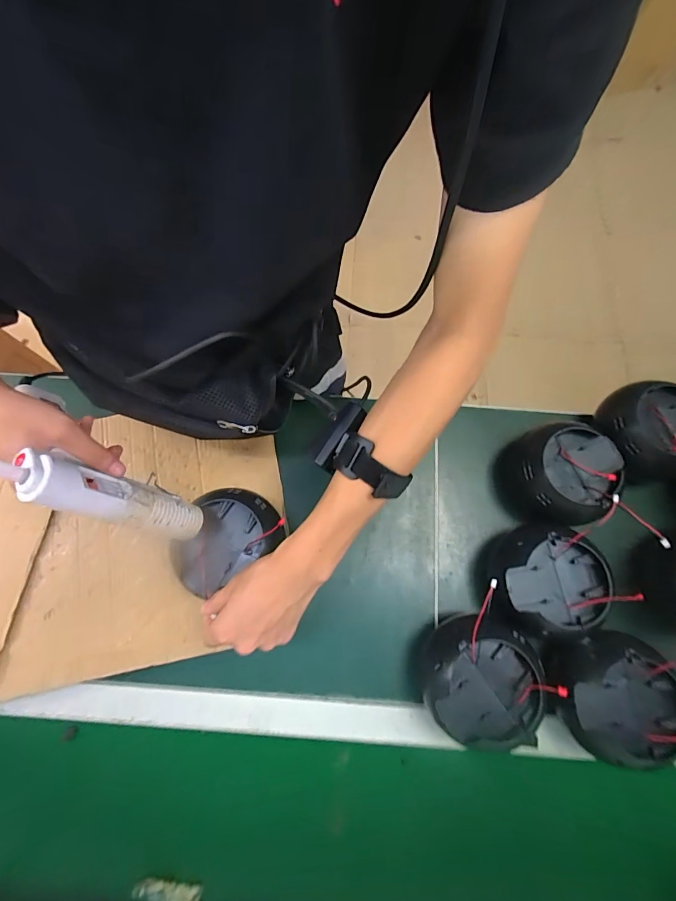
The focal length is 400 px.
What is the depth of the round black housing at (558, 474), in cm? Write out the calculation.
Edge pixels: (492, 476), (624, 476)
True size ~ 17.2 cm
Size in pixels = 624 - 492 = 132 px
Distance = focal length * true size / size in pixels = 400 * 17.2 / 132 = 52.1 cm
